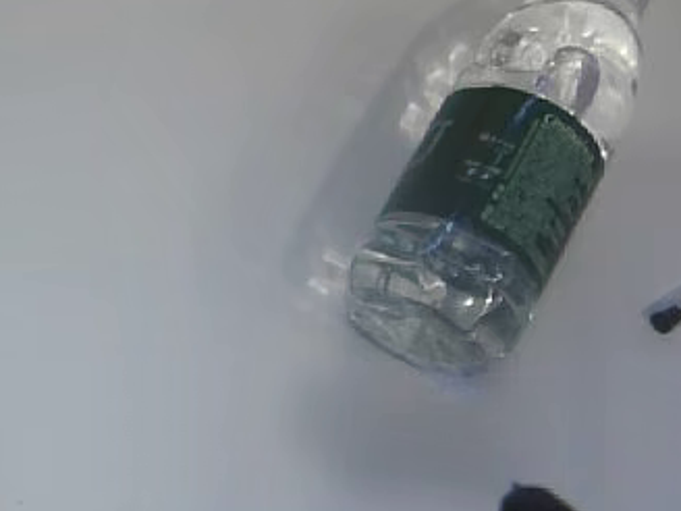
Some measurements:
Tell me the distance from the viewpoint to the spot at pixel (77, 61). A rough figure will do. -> It's 378 mm away.
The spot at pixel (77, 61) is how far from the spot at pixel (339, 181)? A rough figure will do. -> Around 108 mm.
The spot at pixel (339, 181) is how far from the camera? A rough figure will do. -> I'd say 384 mm.
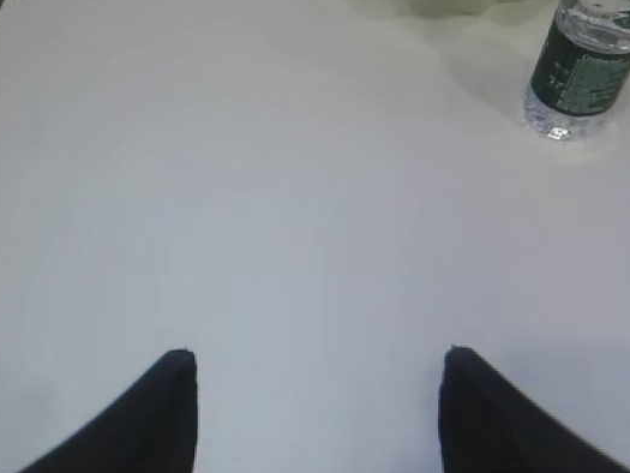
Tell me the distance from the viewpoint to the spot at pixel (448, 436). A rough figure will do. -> It's 114 mm away.
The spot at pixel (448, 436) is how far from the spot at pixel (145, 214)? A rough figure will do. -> Around 331 mm.
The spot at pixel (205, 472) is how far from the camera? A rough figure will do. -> I'd say 320 mm.
